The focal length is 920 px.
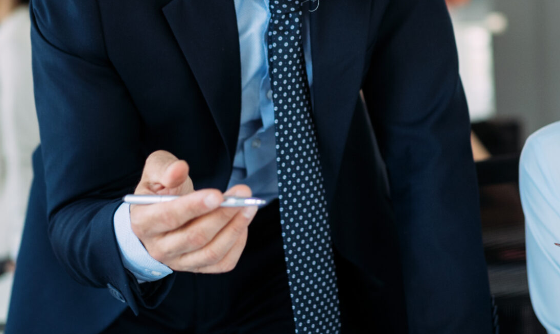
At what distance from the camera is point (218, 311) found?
1.40m

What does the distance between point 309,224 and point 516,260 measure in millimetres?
558

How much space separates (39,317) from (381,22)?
2.21ft

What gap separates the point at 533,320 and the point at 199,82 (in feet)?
2.52

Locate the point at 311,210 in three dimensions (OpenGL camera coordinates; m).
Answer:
(0.04, -0.06, -1.29)

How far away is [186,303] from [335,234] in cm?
25

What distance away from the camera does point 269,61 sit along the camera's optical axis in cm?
128

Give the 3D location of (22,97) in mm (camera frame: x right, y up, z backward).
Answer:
(-793, 215, -2833)

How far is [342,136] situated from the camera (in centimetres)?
134

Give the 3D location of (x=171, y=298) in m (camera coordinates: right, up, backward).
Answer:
(-0.16, -0.19, -1.38)

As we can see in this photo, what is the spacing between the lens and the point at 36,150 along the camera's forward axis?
4.71ft

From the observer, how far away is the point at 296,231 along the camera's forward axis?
50.7 inches

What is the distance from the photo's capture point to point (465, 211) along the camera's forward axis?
1.35 metres

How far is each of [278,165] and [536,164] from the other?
0.40 metres

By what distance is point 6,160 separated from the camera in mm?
2980

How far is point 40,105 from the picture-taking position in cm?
129

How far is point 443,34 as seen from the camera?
1.40 metres

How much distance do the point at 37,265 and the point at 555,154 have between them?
79 centimetres
